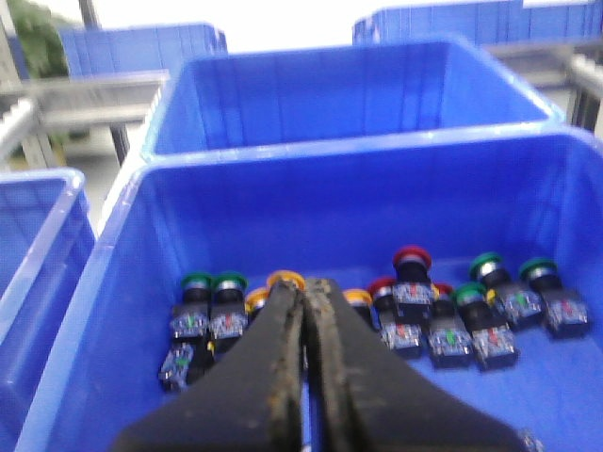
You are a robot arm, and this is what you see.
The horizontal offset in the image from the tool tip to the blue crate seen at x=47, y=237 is 0.19 metres to the left.
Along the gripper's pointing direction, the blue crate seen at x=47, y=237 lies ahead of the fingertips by 0.23 metres.
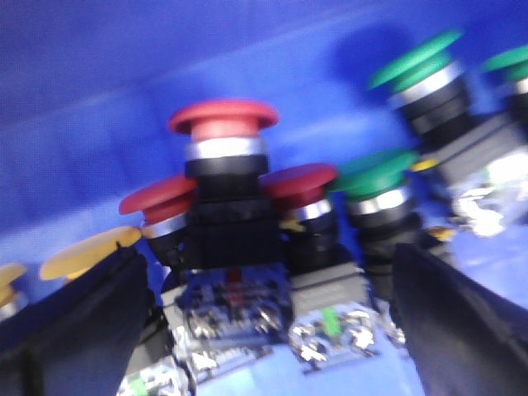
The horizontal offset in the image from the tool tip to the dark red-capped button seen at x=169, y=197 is 0.03 metres to the left.
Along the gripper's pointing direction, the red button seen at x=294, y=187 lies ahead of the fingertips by 0.04 metres.
